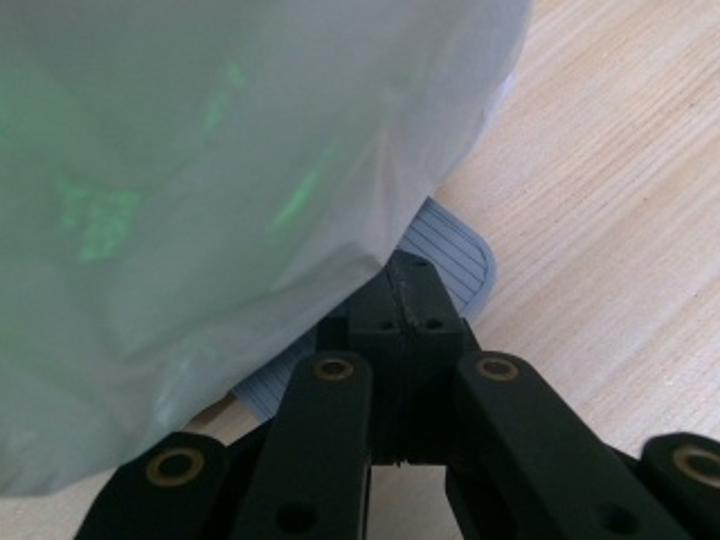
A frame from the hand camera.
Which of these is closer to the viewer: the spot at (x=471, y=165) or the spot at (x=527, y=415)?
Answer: The spot at (x=527, y=415).
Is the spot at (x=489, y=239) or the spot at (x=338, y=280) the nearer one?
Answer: The spot at (x=338, y=280).
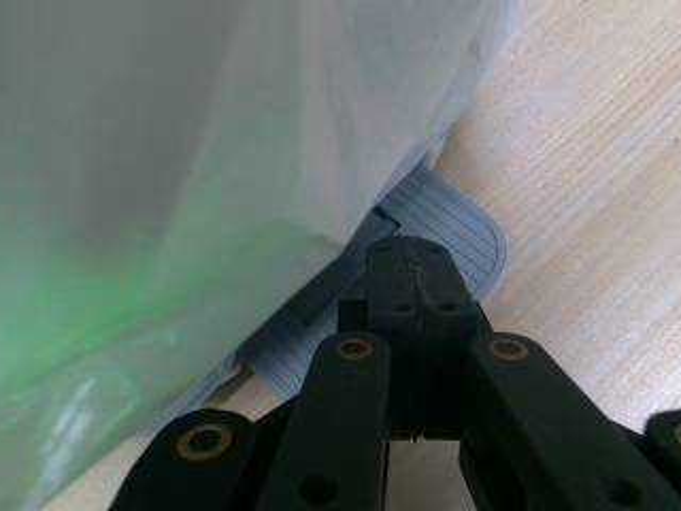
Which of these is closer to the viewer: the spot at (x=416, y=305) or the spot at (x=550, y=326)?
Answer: The spot at (x=416, y=305).
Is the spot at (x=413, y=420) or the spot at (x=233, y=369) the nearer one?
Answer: The spot at (x=413, y=420).
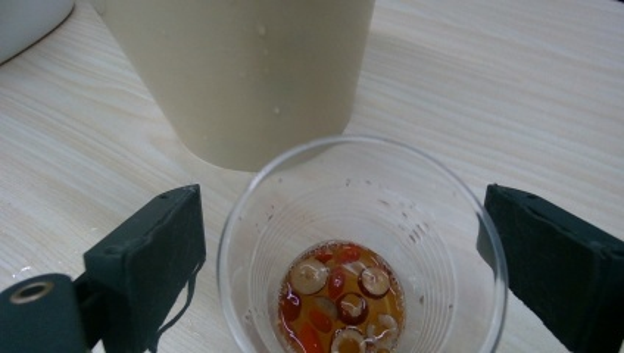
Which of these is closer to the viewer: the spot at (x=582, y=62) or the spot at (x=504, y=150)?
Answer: The spot at (x=504, y=150).
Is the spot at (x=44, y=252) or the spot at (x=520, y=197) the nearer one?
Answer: The spot at (x=520, y=197).
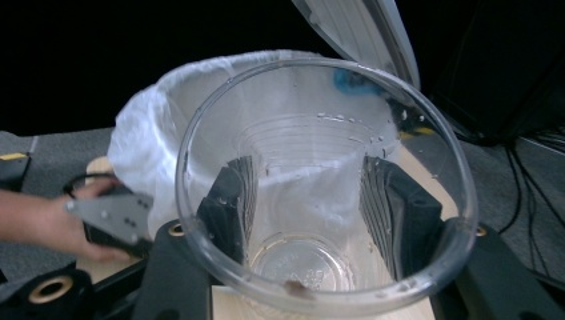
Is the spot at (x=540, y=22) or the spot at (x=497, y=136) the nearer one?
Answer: The spot at (x=540, y=22).
